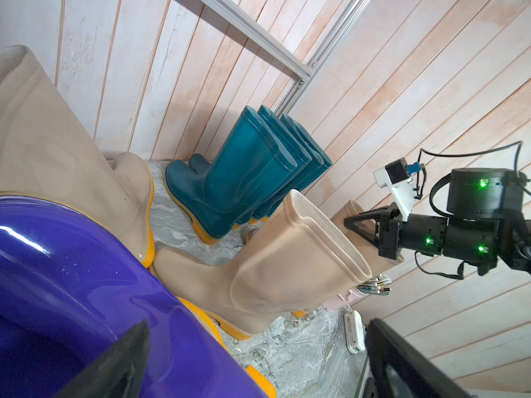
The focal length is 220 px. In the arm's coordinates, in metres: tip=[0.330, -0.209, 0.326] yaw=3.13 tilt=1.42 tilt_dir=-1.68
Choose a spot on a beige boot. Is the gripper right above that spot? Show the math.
Beige boot: pixel (21, 147)
Going straight down, the gripper lands at: (176, 394)
Gap right in the image ~ -0.171 m
Gap up in the image ~ 0.122 m
Image right, in the arm's axes = (cos(yaw), sin(yaw)) = (cos(3.13), sin(3.13)) = (-1.000, 0.012)
Image up, in the arm's axes = (-sin(yaw), cos(yaw)) = (-0.012, -1.000)
Move = gap right * image right + gap up * image up = -0.171 * (-1.000, 0.012) + 0.122 * (-0.012, -1.000) = (0.170, -0.124) m
Target = tip + move = (0.330, -0.209) + (0.170, -0.124) = (0.500, -0.333) m
Distance to move = sqrt(0.170**2 + (-0.124)**2) = 0.210 m
Lined up (within 0.02 m)? 0.210 >= 0.02, so no
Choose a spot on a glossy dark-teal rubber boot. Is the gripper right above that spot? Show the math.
Glossy dark-teal rubber boot: pixel (220, 194)
Going straight down, the gripper lands at: (176, 394)
Gap right in the image ~ 0.029 m
Gap up in the image ~ 0.348 m
Image right, in the arm's axes = (cos(yaw), sin(yaw)) = (cos(3.13), sin(3.13)) = (-1.000, 0.012)
Image up, in the arm's axes = (-sin(yaw), cos(yaw)) = (-0.012, -1.000)
Move = gap right * image right + gap up * image up = 0.029 * (-1.000, 0.012) + 0.348 * (-0.012, -1.000) = (-0.033, -0.348) m
Target = tip + move = (0.330, -0.209) + (-0.033, -0.348) = (0.297, -0.557) m
Distance to move = sqrt((-0.033)**2 + (-0.348)**2) = 0.350 m
Lined up (within 0.02 m)? 0.350 >= 0.02, so no
